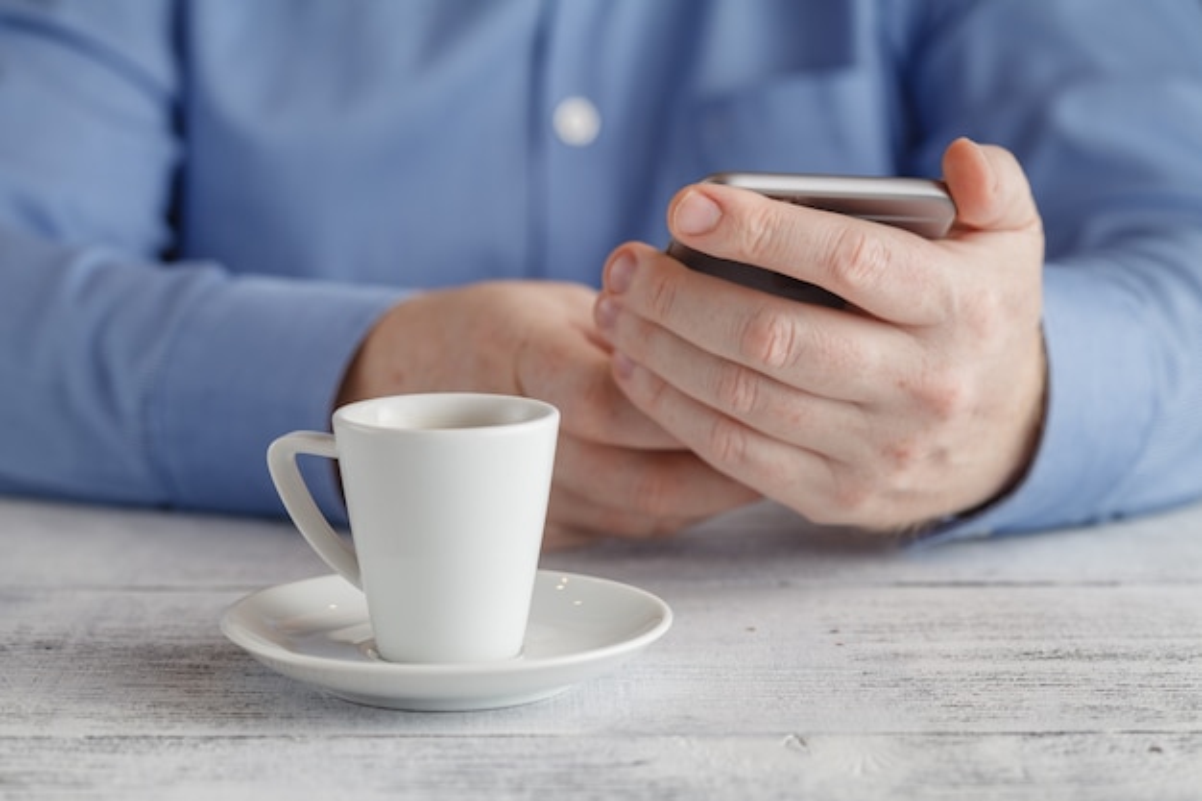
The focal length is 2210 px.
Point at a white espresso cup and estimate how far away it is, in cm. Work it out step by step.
Location: (432, 517)
Endpoints: (386, 398), (490, 659)
Size in the image = √((490 − 386)² + (659 − 398)²) = 281 px
Physical size ≈ 7.4 cm
Depth = focal length × physical size ÷ size in the image = 2210 × 7.4 ÷ 281 = 58.2 cm
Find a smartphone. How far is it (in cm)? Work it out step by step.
Location: (826, 196)
Endpoints: (669, 254), (945, 193)
Size in the image = √((945 − 669)² + (254 − 193)²) = 283 px
Physical size ≈ 8.3 cm
Depth = focal length × physical size ÷ size in the image = 2210 × 8.3 ÷ 283 = 64.8 cm
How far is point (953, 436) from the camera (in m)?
0.704
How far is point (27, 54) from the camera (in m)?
0.957
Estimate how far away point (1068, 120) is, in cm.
93.2
